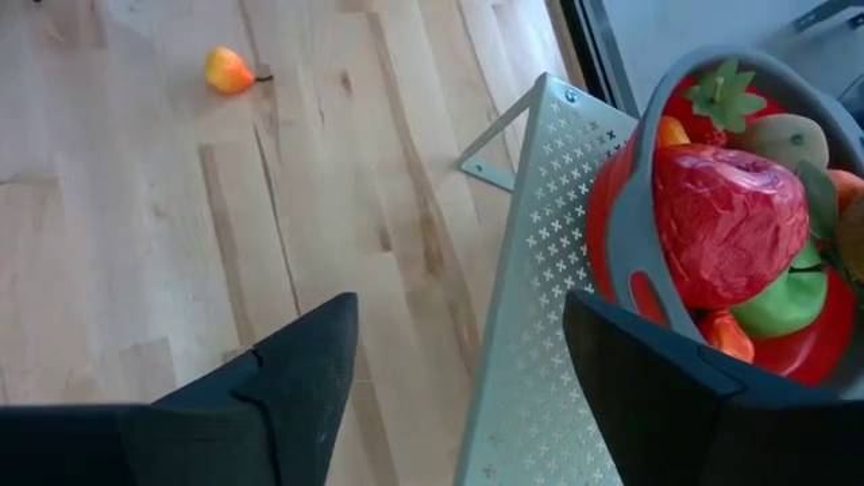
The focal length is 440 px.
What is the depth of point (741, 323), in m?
0.243
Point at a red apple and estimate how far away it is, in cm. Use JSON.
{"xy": [731, 203], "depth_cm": 18.2}
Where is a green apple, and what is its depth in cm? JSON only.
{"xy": [780, 311], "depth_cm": 23.5}
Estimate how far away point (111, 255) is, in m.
0.296
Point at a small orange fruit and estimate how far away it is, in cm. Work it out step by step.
Location: (230, 76)
Endpoints: (212, 86), (240, 58)
Span in pixels = sqrt((240 - 212)**2 + (86 - 58)**2) = 40 px
Physical span ~ 3.0 cm
Distance = focal length * physical span / span in pixels = 440 * 3.0 / 40 = 33.0 cm
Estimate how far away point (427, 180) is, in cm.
39.7
